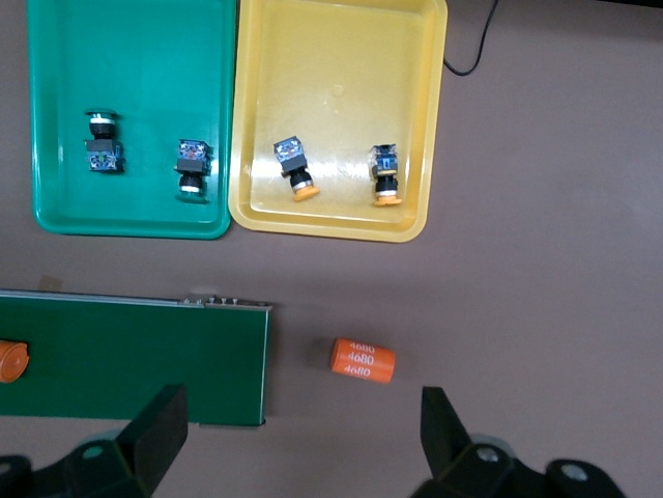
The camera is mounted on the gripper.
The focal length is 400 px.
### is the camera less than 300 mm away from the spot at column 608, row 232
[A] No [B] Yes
[A]

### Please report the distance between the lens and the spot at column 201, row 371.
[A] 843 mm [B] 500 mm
[B]

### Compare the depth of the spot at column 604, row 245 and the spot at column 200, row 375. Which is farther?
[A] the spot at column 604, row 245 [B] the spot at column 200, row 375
[A]

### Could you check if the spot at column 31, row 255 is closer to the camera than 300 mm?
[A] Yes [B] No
[B]

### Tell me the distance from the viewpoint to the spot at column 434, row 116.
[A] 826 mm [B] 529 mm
[B]

